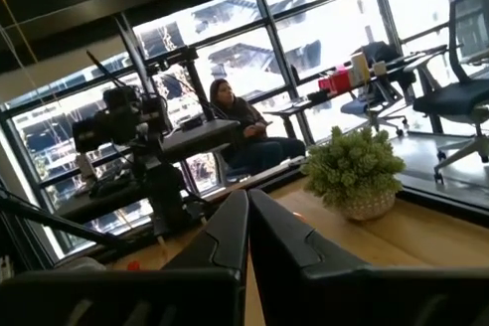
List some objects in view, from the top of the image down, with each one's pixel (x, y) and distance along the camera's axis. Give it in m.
desk: [426, 80]; 2.750 m
red box: [340, 81]; 3.037 m
red box: [324, 82]; 3.050 m
office chair: [380, 95]; 3.576 m
desk: [299, 105]; 2.946 m
green potted plant: [354, 173]; 0.470 m
desk: [81, 209]; 1.204 m

